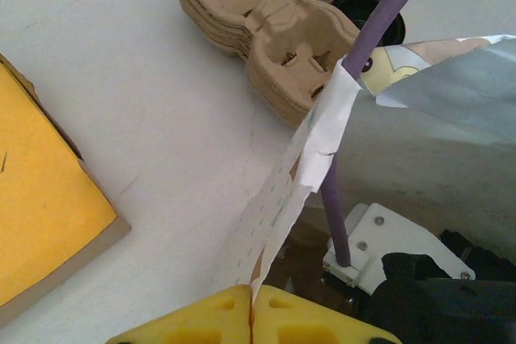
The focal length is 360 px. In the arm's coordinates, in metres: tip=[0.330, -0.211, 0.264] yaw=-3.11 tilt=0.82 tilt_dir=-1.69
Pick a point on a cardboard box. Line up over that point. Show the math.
Cardboard box: at (16, 188)
Spot straight below the gripper: (210, 306)
Error right in the image ≈ -0.170 m
Error up in the image ≈ 0.096 m
Image right, in the arm's axes = (cos(yaw), sin(yaw)) = (cos(-3.11), sin(-3.11)) = (-1.000, -0.032)
Image up, in the arm's axes = (-sin(yaw), cos(yaw)) = (0.032, -1.000)
Move = error right × image right + error up × image up = -0.170 × (-1.000, -0.032) + 0.096 × (0.032, -1.000) = (0.173, -0.091) m
New position = tip + move = (0.330, -0.211) + (0.173, -0.091) = (0.503, -0.302) m
Distance to move = √(0.173² + (-0.091)²) = 0.195 m
Lined up to begin with (within 0.02 m)? 0.195 ≥ 0.02, so no
